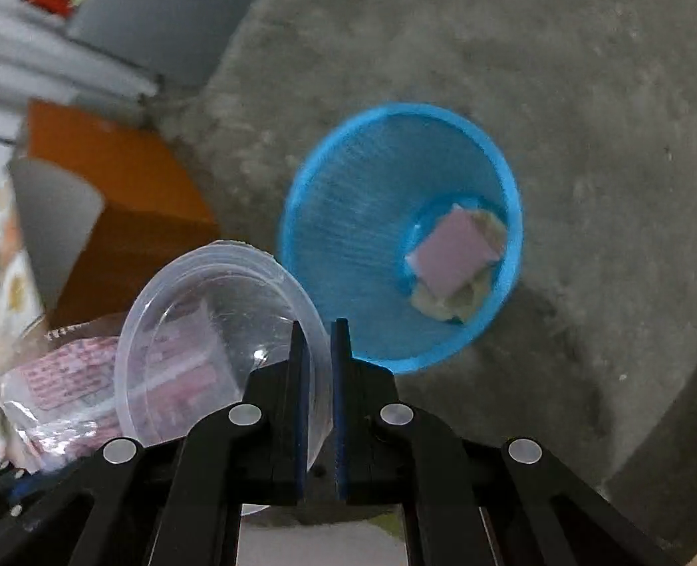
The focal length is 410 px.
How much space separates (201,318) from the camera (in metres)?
0.140

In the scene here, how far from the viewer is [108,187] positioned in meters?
0.636

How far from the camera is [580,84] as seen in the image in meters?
0.446

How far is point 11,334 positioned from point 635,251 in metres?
0.670

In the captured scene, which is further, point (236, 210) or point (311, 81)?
point (236, 210)

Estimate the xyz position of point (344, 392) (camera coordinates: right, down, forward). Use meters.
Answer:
(-0.001, 0.026, 0.096)

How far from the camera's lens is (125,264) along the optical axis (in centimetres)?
70.1

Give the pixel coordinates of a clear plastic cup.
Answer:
(215, 330)

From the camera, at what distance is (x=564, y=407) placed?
1.471 ft

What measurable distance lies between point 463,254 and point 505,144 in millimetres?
165

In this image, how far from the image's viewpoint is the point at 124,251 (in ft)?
2.230

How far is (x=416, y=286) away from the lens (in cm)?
55.9

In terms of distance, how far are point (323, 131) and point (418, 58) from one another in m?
0.212

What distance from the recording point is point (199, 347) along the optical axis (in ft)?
0.453

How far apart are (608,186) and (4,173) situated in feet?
2.557

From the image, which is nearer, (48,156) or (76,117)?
(48,156)

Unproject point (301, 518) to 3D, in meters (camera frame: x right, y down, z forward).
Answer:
(-0.077, 0.428, 0.651)
